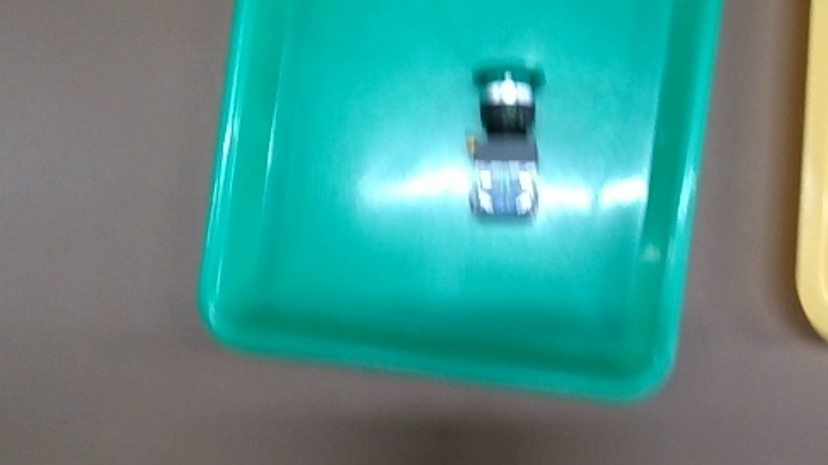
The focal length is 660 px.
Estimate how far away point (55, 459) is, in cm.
37.1
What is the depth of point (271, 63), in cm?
36.2
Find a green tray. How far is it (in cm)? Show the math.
Location: (319, 103)
Opposite edges: (228, 66), (702, 127)
Span in pixels = sqrt((702 - 228)**2 + (127 - 66)**2) = 478 px
Physical span ~ 25.1 cm
Distance from the camera = focal length * physical span / span in pixels = 660 * 25.1 / 478 = 34.7 cm
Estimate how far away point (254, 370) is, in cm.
36.9
